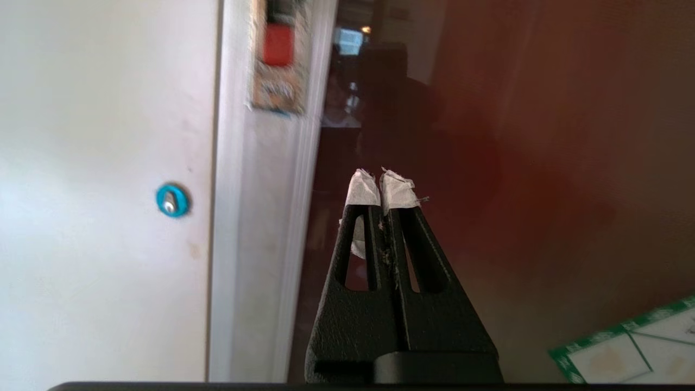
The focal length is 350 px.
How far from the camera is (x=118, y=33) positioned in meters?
0.411

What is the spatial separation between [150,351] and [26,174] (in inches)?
12.16

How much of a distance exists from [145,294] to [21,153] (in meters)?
0.251

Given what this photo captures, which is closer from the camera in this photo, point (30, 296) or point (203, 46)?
point (203, 46)

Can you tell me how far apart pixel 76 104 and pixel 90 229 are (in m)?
0.172

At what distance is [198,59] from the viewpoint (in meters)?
0.407

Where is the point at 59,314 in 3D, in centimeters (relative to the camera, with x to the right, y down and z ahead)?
(-44.3, 18.4, 54.4)

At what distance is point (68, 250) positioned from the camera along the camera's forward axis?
0.509 m

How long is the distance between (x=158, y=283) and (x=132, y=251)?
57 mm

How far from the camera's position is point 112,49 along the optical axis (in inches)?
16.43

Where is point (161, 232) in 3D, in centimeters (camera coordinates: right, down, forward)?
(-25.0, 4.9, 47.9)

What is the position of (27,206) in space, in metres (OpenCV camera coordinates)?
(-0.451, 0.014, 0.498)

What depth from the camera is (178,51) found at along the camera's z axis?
408 mm

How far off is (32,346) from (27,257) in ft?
0.553

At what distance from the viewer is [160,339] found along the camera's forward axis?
52.8cm

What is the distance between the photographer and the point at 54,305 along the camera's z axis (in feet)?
1.772

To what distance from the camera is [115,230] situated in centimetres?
48.8

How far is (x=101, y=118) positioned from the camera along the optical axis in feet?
1.459

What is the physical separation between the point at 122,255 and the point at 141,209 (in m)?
0.081

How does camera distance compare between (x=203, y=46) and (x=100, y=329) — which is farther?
(x=100, y=329)
